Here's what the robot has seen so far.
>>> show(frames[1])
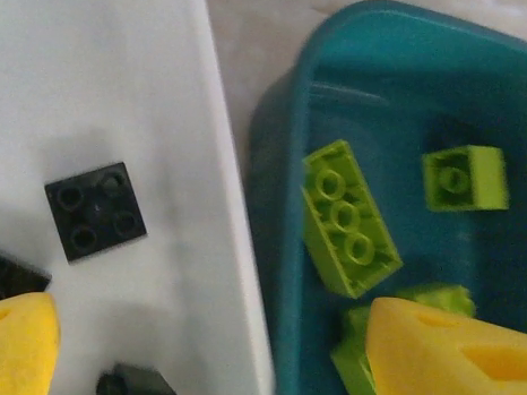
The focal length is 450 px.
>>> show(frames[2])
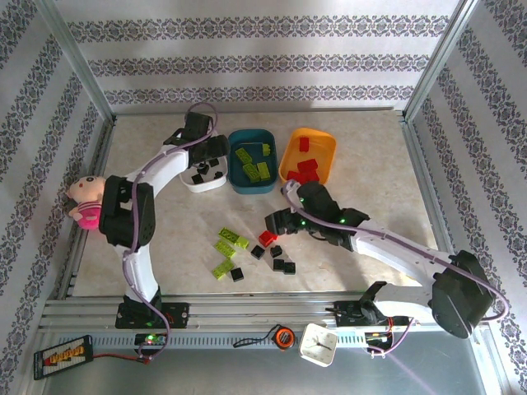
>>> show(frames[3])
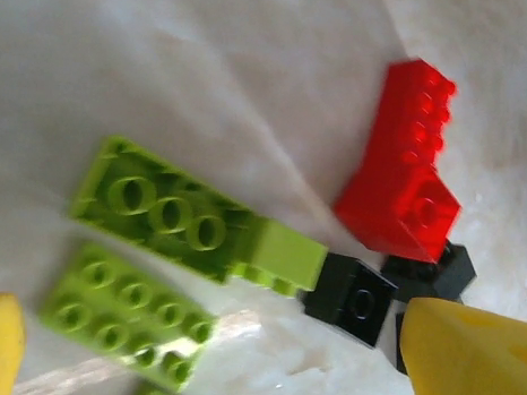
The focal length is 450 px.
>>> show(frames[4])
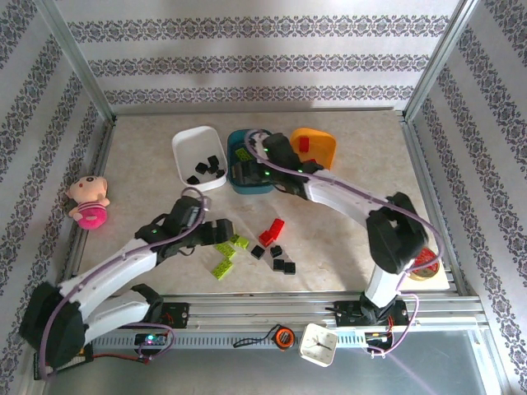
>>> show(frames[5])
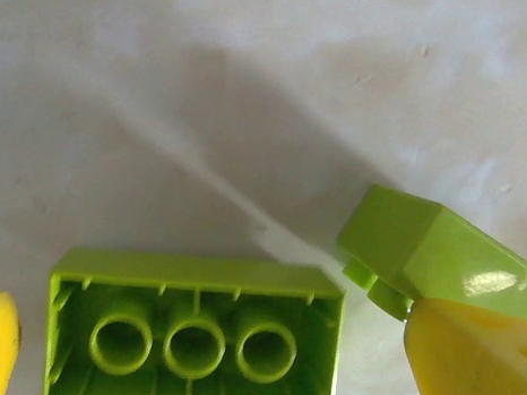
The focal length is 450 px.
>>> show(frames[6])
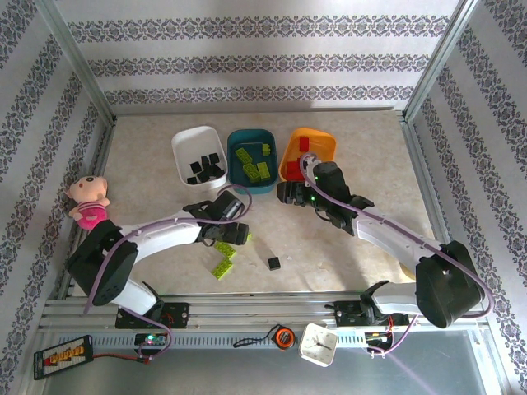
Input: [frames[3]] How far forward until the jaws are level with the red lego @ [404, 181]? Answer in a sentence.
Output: I'd say 4.1 in.
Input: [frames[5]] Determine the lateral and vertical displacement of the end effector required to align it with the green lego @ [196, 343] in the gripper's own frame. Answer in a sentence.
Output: I'd say 0.2 in to the left and 0.4 in down.
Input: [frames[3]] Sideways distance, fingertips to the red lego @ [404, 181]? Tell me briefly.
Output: Just about 3.4 in to the right.
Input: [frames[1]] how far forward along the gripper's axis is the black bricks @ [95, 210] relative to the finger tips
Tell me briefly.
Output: 2.9 in along the approach axis.
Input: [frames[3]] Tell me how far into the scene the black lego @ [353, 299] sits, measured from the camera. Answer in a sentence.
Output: I'd say 7.8 in.
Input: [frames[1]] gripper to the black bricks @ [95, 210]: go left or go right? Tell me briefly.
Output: Left, as far as I can tell.
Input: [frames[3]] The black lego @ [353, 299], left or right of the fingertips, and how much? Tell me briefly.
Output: Around 2.5 in to the right.
